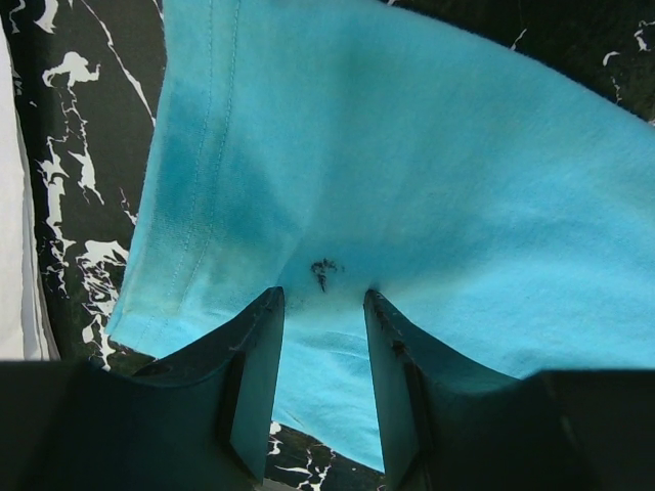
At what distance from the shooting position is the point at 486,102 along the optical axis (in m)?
0.112

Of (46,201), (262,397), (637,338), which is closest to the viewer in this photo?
(262,397)

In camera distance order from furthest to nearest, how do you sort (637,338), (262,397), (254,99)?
(637,338) → (254,99) → (262,397)

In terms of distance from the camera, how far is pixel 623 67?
10.2 cm

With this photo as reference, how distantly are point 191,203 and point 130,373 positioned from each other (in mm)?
138

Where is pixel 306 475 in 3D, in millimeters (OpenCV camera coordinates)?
(-15, 147, 258)

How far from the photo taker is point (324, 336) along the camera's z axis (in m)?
0.171

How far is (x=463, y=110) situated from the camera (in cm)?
11.4

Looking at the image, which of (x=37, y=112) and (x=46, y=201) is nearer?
(x=37, y=112)

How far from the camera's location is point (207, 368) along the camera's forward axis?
0.246 ft

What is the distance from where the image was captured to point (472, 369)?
7.7 cm

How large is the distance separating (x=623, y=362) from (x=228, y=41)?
0.183 m

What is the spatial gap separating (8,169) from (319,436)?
7.55 inches

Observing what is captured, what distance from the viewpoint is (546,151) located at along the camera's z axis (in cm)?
11.5

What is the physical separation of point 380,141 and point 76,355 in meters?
0.218

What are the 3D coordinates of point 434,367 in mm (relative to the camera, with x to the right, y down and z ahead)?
(21, 23, 78)

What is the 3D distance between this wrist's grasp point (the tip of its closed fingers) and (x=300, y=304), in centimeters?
1.8

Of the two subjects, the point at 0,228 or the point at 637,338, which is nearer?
the point at 637,338

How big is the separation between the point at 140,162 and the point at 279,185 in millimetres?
55

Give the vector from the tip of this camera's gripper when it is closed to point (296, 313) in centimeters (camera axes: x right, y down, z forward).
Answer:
(-1.2, 0.8, 1.8)

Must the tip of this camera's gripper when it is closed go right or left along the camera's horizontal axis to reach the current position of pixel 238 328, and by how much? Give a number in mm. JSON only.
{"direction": "left", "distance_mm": 21}

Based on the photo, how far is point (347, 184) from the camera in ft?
0.439

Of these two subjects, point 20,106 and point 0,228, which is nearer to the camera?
point 20,106

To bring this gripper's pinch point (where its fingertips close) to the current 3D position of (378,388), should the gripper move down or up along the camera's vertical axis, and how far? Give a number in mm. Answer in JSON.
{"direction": "down", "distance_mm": 22}

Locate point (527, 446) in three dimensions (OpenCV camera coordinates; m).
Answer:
(0.020, 0.020, 0.040)

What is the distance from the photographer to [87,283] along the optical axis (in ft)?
0.631

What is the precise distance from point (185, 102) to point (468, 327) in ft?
0.436
